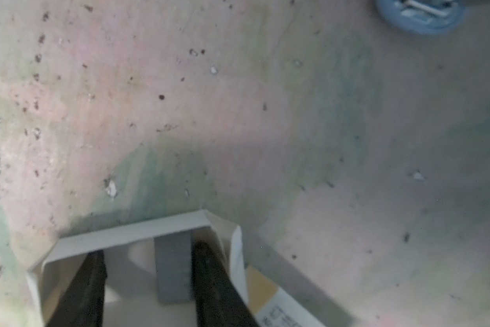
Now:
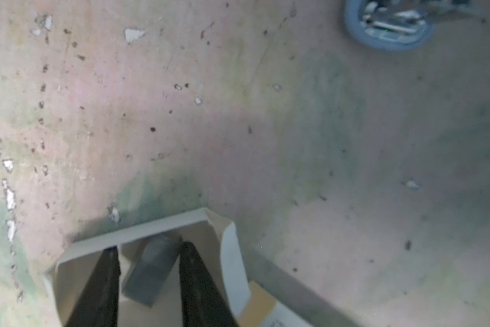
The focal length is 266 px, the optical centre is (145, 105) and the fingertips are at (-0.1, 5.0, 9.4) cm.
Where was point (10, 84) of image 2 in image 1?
[2, 30]
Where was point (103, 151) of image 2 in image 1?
[105, 117]
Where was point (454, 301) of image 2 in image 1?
[442, 295]
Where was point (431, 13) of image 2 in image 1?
out of view
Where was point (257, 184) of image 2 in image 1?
[266, 165]
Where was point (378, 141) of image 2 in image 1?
[391, 129]
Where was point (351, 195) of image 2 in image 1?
[358, 183]
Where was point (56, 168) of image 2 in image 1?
[50, 132]
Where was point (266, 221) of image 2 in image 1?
[270, 205]
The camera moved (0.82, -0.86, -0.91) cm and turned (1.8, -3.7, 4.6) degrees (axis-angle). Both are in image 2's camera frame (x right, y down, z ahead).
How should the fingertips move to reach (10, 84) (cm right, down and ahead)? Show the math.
Same point in image 1: (2, 30)
Lens distortion: small
With the camera's turn undone = (2, 30) rotated by (-1.8, 3.7, -4.6) degrees = (19, 52)
Shift in y = 52 − 84 = -32 px
Pixels from centre = 52 − 105 = -53 px
Depth = (focal length × move down − pixels from centre × move ahead) / shift = (266 × (-0.86) − (-53) × (-0.91)) / (-32) = (-228.76 − 48.23) / (-32) = -276.99 / (-32) = 8.7 cm
Right of the camera = (x − centre x) × depth / focal length = (10 − 145) × 8.7 / 266 = -4.4 cm
Down from the camera = (y − centre y) × depth / focal length = (84 − 105) × 8.7 / 266 = -0.7 cm
Offset = (right, down, depth) − fingertips = (-4.4, -0.7, 8.7) − (-0.1, 5.0, 9.4) = (-4.3, -5.7, -0.7) cm
Between the fingers? no
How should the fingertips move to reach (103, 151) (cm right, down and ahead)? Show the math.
Same point in image 1: (105, 117)
Lens distortion: small, but non-square pixels can throw off triangulation
Depth by eye ≈ 9.8 cm
Right of the camera = (x − centre x) × depth / focal length = (103 − 145) × 9.8 / 266 = -1.5 cm
Down from the camera = (y − centre y) × depth / focal length = (151 − 105) × 9.8 / 266 = 1.7 cm
Offset = (right, down, depth) − fingertips = (-1.5, 1.7, 9.8) − (-0.1, 5.0, 9.4) = (-1.4, -3.3, 0.4) cm
Between the fingers? no
